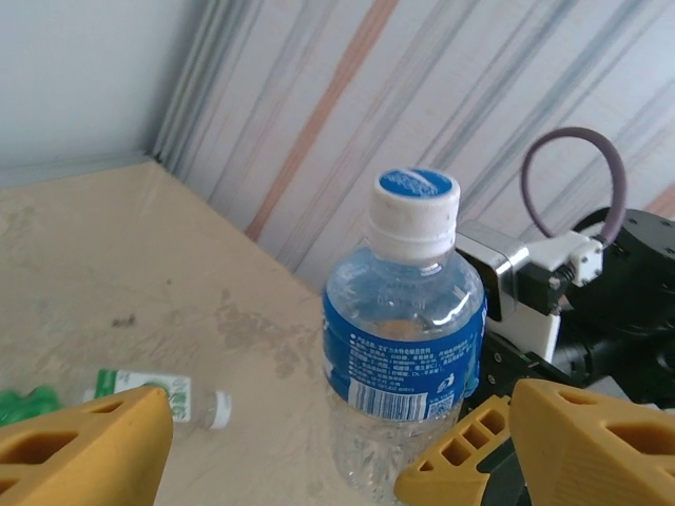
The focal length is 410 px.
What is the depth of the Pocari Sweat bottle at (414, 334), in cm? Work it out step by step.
Actual size ≈ 6.3 cm
Endpoints: (324, 337), (482, 333)
Size in the image = sqrt((482 - 324)^2 + (337 - 333)^2) = 158 px
Depth = focal length * actual size / size in the image = 410 * 6.3 / 158 = 16.3 cm
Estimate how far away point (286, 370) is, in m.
0.60
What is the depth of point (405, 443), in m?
0.18
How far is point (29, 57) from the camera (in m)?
0.58
